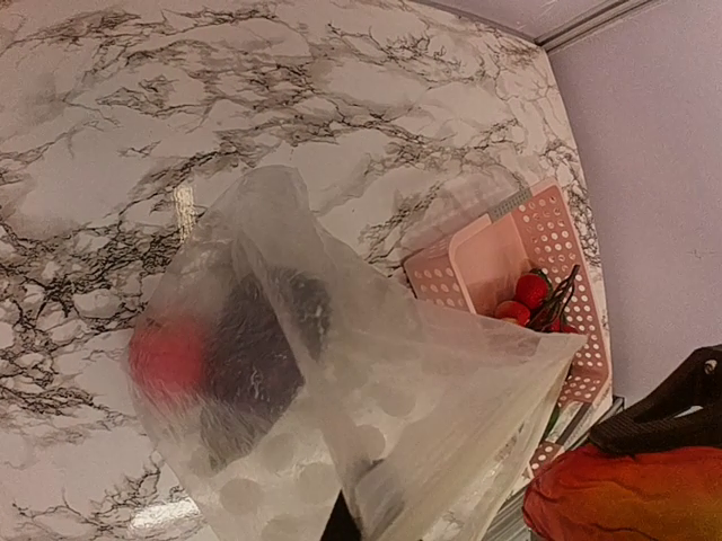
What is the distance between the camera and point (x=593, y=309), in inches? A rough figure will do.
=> 17 inches
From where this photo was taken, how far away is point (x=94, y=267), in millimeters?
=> 243 millimeters
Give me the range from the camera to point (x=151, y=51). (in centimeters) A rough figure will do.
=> 27 centimeters
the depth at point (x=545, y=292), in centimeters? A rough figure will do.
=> 40 centimeters
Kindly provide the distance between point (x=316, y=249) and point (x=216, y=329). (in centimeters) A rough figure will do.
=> 11 centimeters
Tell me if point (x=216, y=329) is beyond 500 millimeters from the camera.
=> no
